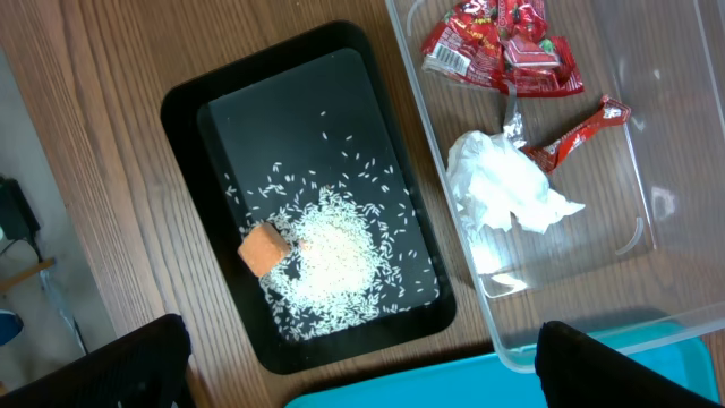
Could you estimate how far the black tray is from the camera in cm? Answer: 33.9 cm
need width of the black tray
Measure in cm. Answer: 18.9 cm
